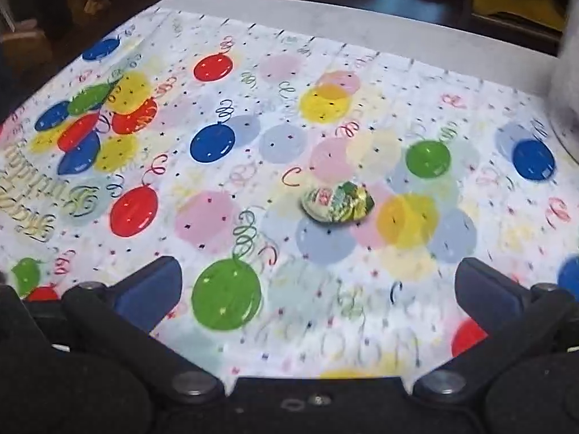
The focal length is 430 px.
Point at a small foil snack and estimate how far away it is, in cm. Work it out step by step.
Pixel: (338, 202)
Endpoints: (301, 206), (373, 200)
Apparent size = sqrt((373 - 301)^2 + (206 - 200)^2) = 72 px
True size ≈ 5.1 cm
Distance = focal length * true size / apparent size = 430 * 5.1 / 72 = 30.5 cm
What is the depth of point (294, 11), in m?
0.513
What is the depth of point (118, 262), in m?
0.270
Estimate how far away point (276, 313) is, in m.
0.252
